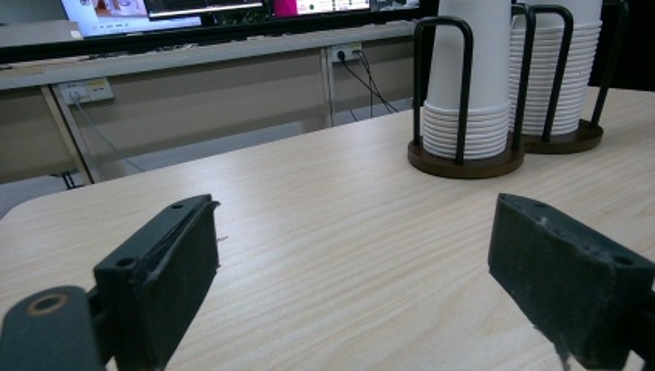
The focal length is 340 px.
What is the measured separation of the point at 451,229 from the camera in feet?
0.751

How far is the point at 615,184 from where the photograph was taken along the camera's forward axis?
259 mm

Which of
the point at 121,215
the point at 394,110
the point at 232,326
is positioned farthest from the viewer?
the point at 394,110

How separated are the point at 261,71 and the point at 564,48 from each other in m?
1.429

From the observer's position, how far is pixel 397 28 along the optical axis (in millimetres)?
1701

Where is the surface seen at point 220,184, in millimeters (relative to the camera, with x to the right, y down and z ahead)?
(-108, -1, 336)

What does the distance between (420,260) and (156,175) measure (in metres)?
0.308

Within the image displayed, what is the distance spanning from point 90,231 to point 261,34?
145.2 cm

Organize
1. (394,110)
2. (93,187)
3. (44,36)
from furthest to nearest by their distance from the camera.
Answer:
1. (394,110)
2. (44,36)
3. (93,187)

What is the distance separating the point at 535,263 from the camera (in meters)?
0.074

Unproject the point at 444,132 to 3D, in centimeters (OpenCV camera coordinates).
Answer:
(10.4, -4.8, 29.9)

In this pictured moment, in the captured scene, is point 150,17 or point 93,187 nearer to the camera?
point 93,187

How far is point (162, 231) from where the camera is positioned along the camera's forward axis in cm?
7.4

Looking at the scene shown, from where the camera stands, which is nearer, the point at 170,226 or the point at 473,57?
the point at 170,226

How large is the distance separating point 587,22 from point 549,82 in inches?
2.13

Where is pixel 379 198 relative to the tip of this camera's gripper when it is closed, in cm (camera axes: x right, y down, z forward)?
(3.3, 0.3, 16.6)

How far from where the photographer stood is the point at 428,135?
317 millimetres

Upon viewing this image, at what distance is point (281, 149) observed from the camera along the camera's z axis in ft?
1.369

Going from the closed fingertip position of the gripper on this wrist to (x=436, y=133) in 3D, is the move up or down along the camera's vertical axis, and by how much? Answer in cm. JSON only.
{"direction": "up", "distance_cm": 5.5}

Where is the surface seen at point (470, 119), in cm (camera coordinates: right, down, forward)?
(12.0, -5.5, 28.0)

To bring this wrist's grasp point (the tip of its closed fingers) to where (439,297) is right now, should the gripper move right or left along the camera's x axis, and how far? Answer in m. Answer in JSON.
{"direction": "right", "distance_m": 0.049}

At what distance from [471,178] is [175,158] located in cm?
155.3

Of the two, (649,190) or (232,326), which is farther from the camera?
(649,190)

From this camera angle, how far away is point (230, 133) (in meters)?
1.604

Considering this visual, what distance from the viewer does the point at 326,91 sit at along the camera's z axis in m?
1.723

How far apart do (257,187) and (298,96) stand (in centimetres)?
143.0

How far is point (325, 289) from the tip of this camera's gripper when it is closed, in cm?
9.3
